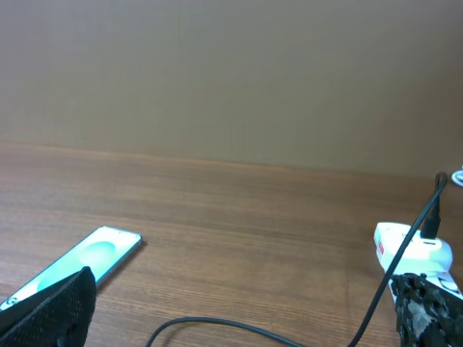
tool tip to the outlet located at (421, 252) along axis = 0.186m
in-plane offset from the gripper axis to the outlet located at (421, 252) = 0.178m to the right, then 0.136m down
